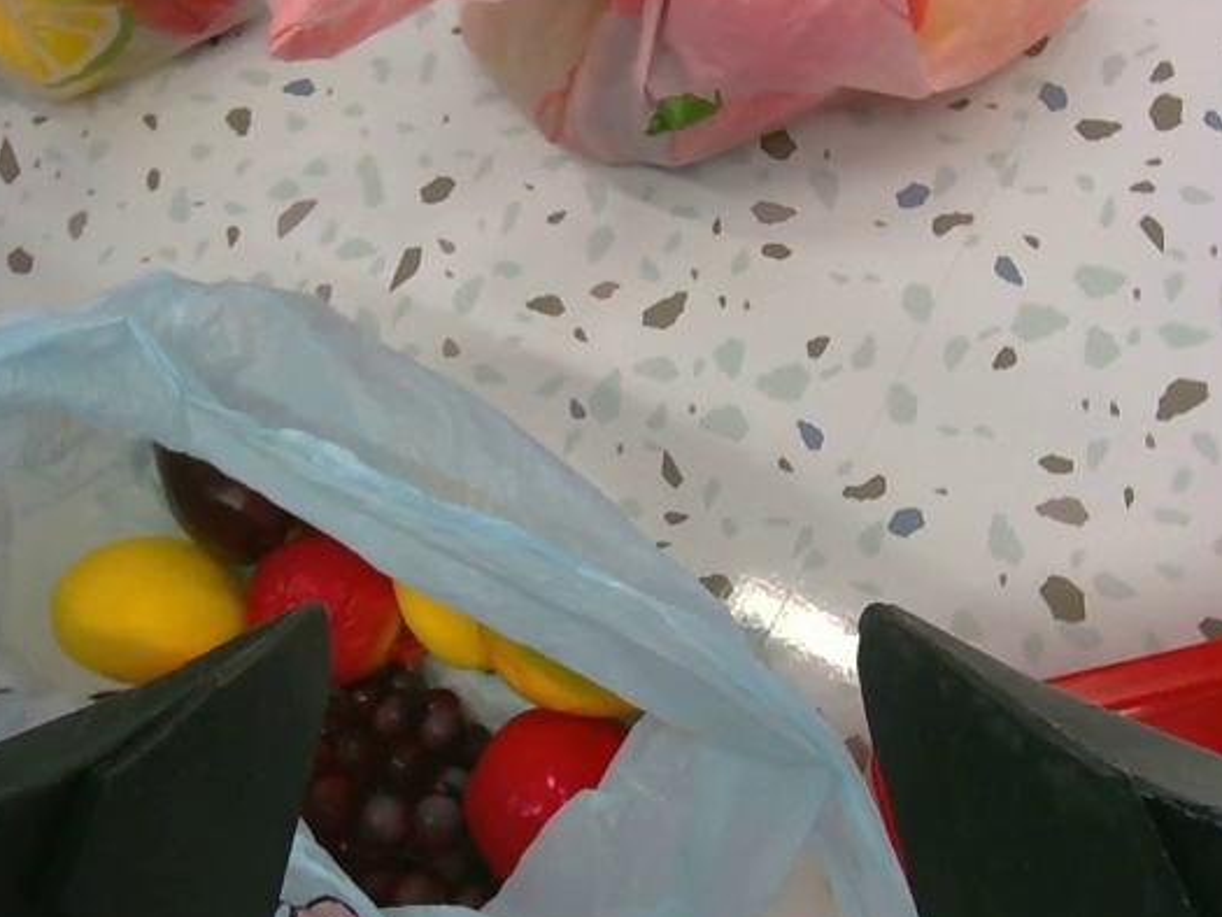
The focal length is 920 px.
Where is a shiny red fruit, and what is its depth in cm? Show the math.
Pixel: (548, 757)
Edges: (473, 834), (587, 717)
Size in pixels = √((587 - 473)² + (834 - 717)²) = 163 px
Actual size ≈ 6.1 cm
Distance = focal length · actual size / size in pixels = 920 · 6.1 / 163 = 34.4 cm
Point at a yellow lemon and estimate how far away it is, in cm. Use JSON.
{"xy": [145, 606], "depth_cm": 38.0}
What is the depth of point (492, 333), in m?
0.45
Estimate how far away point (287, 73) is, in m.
0.50
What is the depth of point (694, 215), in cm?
44.4
